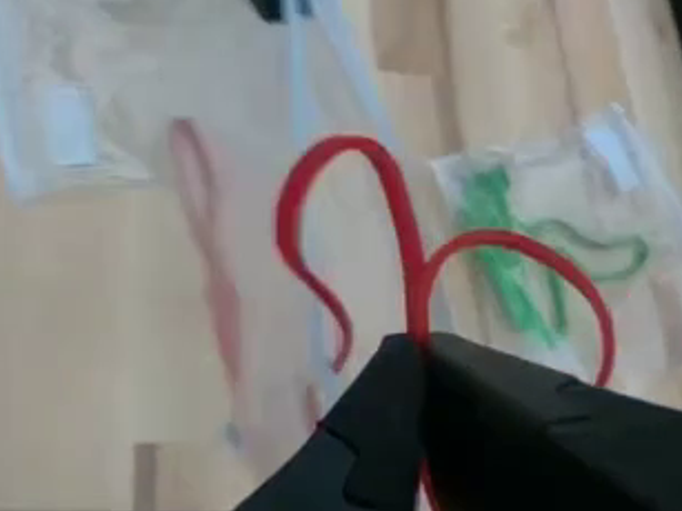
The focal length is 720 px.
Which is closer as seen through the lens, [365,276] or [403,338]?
[403,338]

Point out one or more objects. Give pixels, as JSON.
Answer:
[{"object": "red rubber band", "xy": [376, 258]}]

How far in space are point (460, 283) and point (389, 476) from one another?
1.085 feet

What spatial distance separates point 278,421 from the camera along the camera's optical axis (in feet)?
1.108

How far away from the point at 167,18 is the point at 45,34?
0.210 ft

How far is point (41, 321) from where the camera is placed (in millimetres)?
324

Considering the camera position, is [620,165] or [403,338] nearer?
[403,338]

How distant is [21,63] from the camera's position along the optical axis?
36.1 centimetres

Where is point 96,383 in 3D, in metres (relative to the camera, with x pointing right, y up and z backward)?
(-0.109, -0.057, -0.322)

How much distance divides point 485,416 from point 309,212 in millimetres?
306

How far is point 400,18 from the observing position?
1.433ft

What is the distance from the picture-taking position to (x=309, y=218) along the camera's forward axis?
1.234ft

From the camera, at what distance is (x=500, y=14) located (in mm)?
461

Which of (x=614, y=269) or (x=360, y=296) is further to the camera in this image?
(x=614, y=269)

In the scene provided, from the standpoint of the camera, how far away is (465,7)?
0.455 m

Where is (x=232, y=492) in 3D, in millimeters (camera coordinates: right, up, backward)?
(-48, -105, -322)

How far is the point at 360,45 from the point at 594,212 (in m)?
0.170

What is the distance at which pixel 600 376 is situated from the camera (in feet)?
1.261
